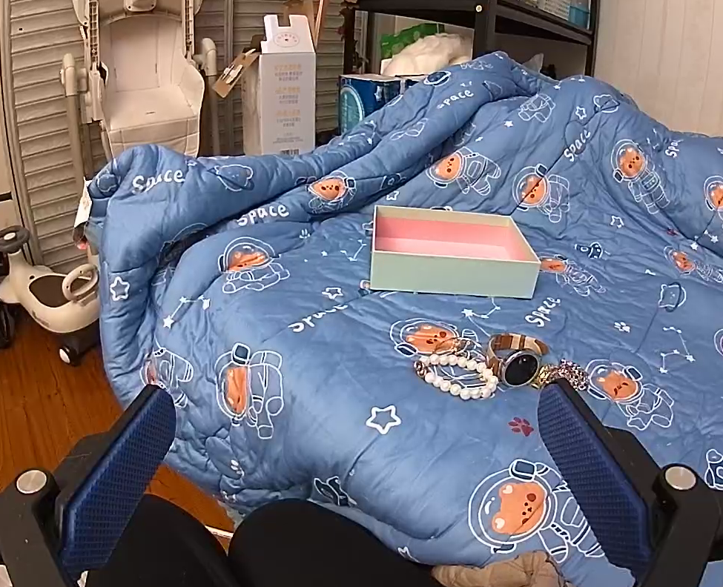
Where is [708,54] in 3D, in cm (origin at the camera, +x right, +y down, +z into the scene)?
(117.4, -76.5, 102.8)

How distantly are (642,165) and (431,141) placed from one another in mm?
376

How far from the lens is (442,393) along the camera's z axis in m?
0.379

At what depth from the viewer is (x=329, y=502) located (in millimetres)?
376

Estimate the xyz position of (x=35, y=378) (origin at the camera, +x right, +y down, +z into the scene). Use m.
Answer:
(-0.969, 0.277, 1.092)

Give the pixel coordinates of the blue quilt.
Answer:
(692, 274)

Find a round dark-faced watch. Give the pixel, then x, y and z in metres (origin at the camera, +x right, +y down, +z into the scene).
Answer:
(517, 362), at (0.142, 0.065, 0.395)

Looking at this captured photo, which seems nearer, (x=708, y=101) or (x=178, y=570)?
(x=178, y=570)

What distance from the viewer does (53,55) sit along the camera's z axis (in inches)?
43.61

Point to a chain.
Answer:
(565, 370)

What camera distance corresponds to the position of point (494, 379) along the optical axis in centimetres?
39.0

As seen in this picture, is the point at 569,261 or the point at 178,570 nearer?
the point at 178,570

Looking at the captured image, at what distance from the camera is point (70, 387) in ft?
3.569

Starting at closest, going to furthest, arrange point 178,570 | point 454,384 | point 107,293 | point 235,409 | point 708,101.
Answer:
point 178,570 < point 454,384 < point 235,409 < point 107,293 < point 708,101

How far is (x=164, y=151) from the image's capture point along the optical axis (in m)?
0.541

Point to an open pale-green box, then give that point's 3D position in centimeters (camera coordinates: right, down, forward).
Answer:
(451, 265), at (10.2, -3.1, 50.6)

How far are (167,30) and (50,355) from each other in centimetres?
116.3

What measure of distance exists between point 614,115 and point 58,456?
140.0 cm

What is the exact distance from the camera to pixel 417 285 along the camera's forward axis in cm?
52.1

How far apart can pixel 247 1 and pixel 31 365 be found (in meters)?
1.566

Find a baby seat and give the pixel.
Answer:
(141,52)

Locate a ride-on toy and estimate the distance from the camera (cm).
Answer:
(24, 287), 119.3 cm

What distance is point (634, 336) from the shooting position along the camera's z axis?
46.7cm
